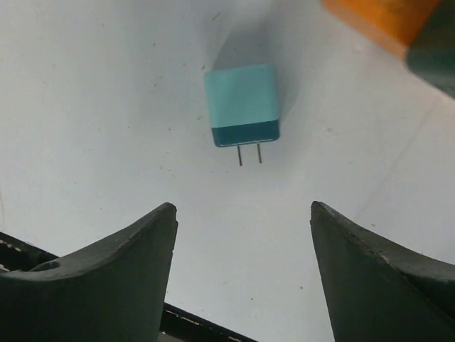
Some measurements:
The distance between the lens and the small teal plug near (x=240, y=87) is 0.174 meters.
